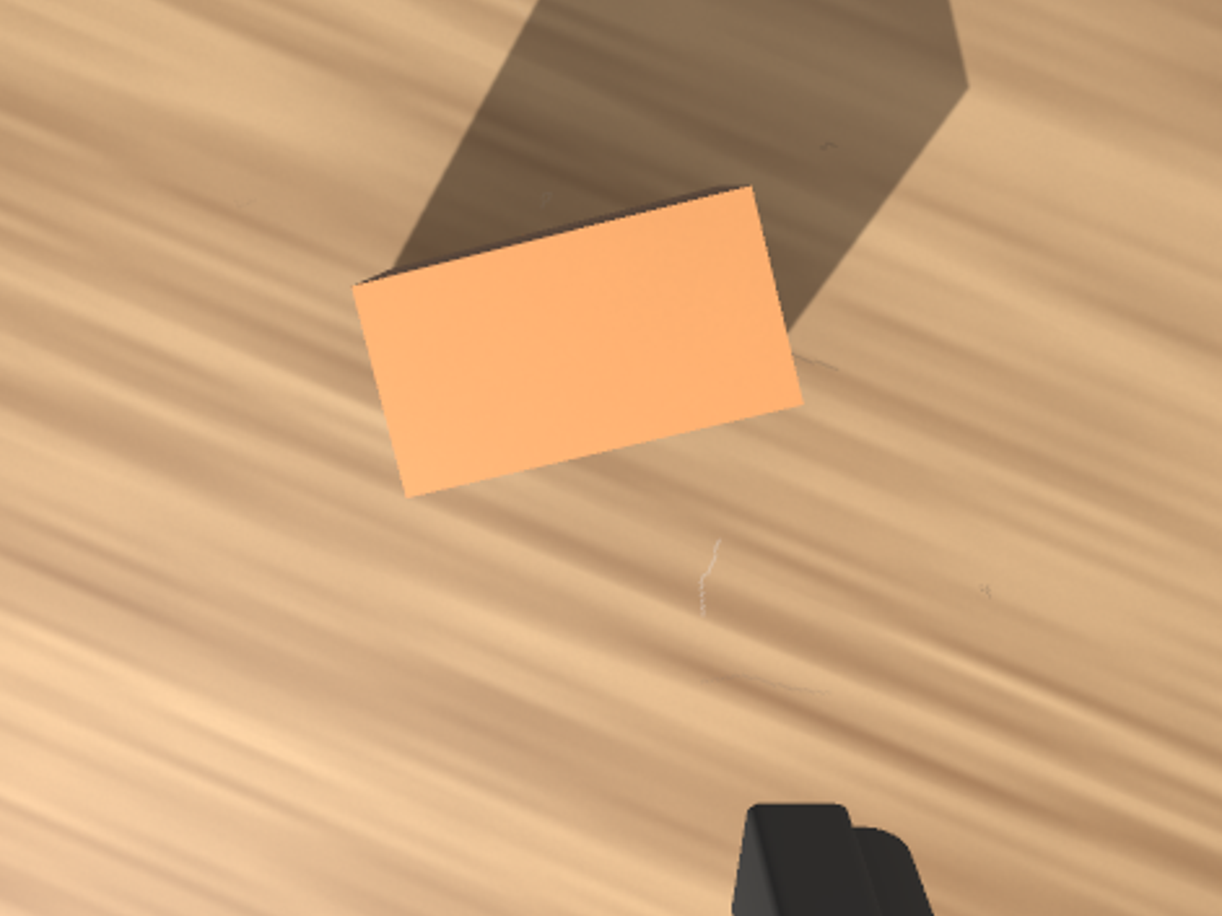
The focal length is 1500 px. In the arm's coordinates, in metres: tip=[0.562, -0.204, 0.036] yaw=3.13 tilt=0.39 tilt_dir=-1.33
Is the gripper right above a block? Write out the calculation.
Block: at (577, 338)
Where the gripper would land: (421, 540)
Error right in the image ≈ 0.023 m
Error up in the image ≈ 0.034 m
Image right, in the arm's axes = (cos(yaw), sin(yaw)) = (cos(3.13), sin(3.13)) = (-1.000, 0.012)
Image up, in the arm's axes = (-sin(yaw), cos(yaw)) = (-0.012, -1.000)
Move = error right × image right + error up × image up = 0.023 × (-1.000, 0.012) + 0.034 × (-0.012, -1.000) = (-0.023, -0.034) m
Goal = tip + move = (0.562, -0.204) + (-0.023, -0.034) = (0.539, -0.238) m
Distance to move = √((-0.023)² + (-0.034)²) = 0.041 m
Lined up (within 0.02 m)? 0.041 ≥ 0.02, so no
